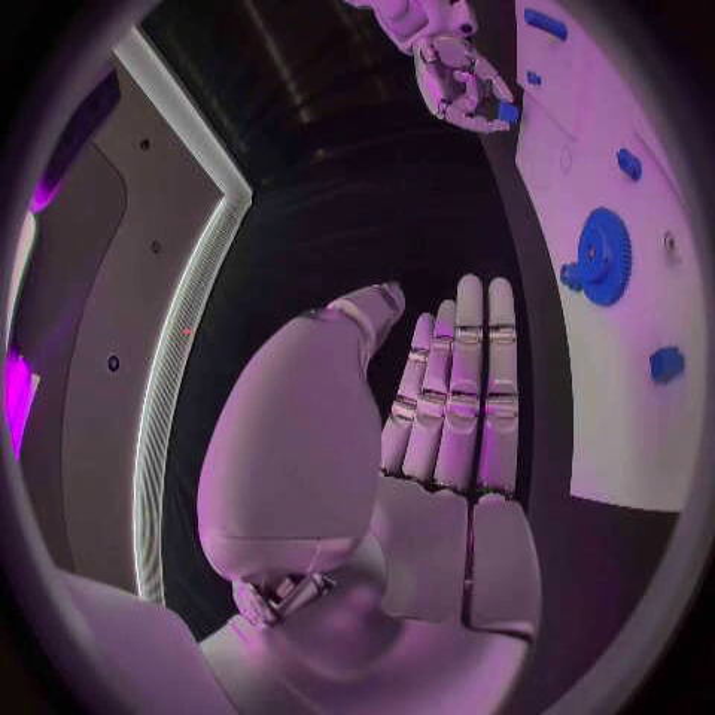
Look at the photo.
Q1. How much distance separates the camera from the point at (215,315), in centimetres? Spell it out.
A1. Ninety-nine centimetres

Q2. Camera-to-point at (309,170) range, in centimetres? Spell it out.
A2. One hundred ten centimetres

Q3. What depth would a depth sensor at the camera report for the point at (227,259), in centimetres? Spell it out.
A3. One hundred fifteen centimetres

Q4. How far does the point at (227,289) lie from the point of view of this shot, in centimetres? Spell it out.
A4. One hundred two centimetres

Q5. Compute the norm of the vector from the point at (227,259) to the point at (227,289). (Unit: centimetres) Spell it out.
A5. Twenty-nine centimetres

